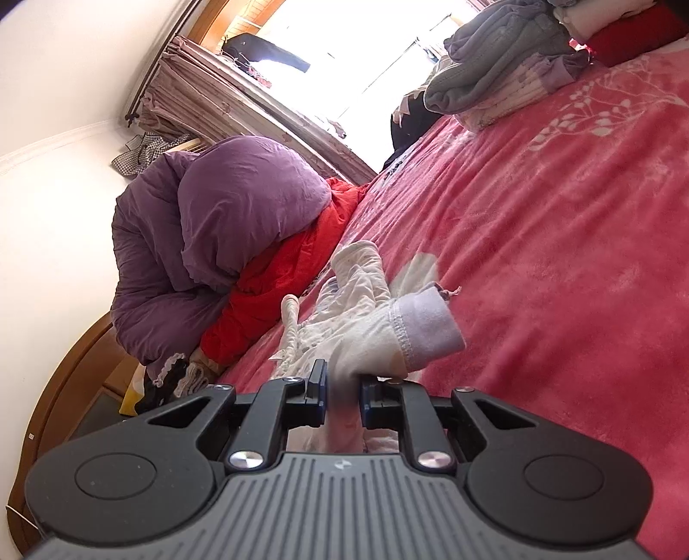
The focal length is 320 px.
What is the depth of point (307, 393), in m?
0.10
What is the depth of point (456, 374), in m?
0.18
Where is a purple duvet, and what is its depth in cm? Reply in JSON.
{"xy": [192, 218], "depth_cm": 72.2}
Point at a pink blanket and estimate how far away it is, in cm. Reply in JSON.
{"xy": [556, 214], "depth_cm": 18.4}
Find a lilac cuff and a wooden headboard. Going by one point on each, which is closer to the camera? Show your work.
Lilac cuff: at (426, 331), depth ≈ 11.0 cm
Wooden headboard: at (80, 401), depth ≈ 97.0 cm
Compare the depths: 11.0 < 97.0
Closer: lilac cuff
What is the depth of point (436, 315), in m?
0.11
